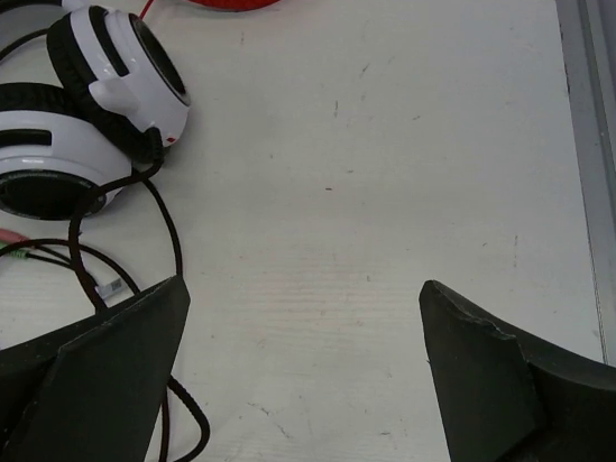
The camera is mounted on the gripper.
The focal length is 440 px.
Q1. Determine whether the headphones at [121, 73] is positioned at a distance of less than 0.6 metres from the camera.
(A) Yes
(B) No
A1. A

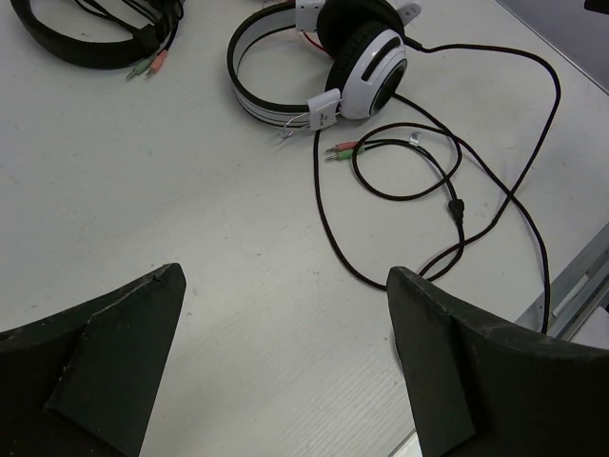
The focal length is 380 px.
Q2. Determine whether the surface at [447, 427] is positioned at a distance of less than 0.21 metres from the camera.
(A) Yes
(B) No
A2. A

